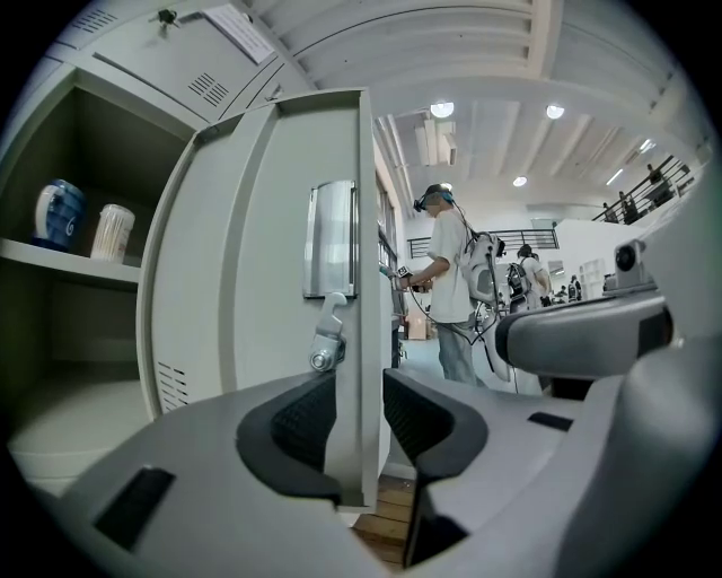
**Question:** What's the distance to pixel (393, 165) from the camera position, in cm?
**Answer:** about 392 cm

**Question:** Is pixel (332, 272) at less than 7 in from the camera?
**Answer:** yes

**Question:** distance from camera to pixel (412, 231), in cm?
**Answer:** about 572 cm

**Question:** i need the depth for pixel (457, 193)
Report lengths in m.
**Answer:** about 4.61 m

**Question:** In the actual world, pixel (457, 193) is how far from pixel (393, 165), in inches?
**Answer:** about 93 in

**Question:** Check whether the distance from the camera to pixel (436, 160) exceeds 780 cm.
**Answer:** no

